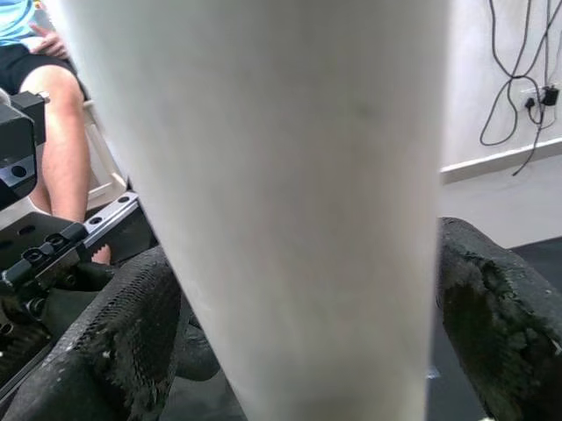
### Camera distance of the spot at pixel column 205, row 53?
The estimated depth of the spot at pixel column 205, row 53 from the camera is 1.7 inches.

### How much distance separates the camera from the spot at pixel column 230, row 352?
The camera is separated from the spot at pixel column 230, row 352 by 2.6 inches.

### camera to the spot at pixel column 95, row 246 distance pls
The distance from the camera to the spot at pixel column 95, row 246 is 6.4 inches.

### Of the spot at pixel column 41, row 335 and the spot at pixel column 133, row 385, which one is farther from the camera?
Of the pair the spot at pixel column 133, row 385 and the spot at pixel column 41, row 335, the one farther out is the spot at pixel column 41, row 335.

